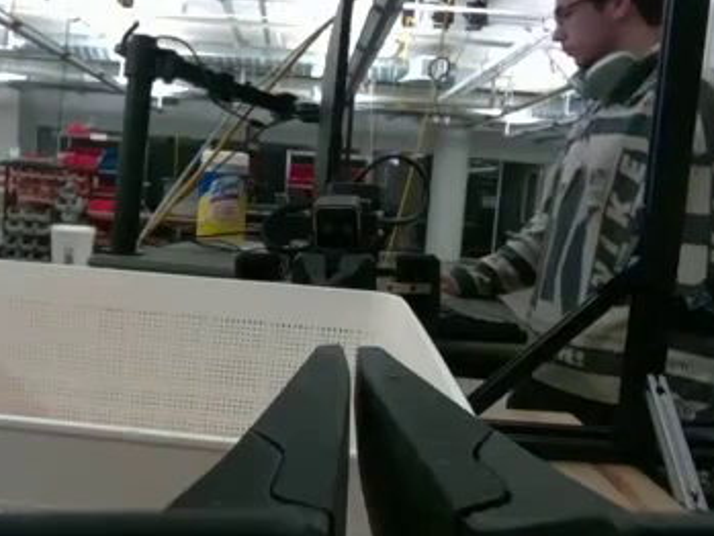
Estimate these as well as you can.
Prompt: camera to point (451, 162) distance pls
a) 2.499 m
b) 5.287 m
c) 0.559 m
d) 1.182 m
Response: b

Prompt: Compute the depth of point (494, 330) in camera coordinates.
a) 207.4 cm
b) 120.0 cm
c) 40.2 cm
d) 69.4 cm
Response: b

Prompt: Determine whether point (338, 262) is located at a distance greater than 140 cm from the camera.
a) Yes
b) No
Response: b

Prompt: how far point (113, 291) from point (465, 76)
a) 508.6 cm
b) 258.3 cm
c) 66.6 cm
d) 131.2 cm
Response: a

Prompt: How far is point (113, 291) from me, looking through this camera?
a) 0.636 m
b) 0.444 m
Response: b

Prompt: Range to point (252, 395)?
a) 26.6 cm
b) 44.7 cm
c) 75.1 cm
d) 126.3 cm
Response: b

